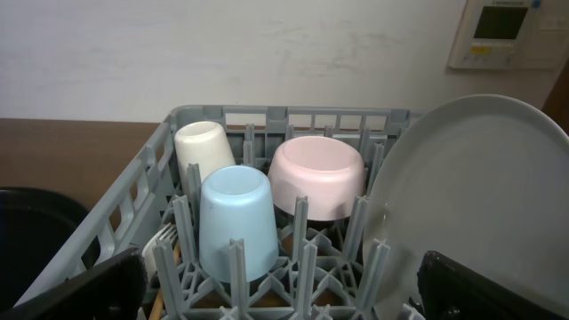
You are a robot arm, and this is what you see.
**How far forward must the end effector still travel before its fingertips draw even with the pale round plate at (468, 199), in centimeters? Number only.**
10.5

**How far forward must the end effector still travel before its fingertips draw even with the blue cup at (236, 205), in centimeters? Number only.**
11.4

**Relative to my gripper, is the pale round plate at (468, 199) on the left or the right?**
right

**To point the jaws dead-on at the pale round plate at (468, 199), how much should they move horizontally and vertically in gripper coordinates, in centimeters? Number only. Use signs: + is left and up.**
-13.4, -4.1

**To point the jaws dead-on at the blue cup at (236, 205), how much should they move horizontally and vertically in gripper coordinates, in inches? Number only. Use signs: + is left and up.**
1.4, -2.1

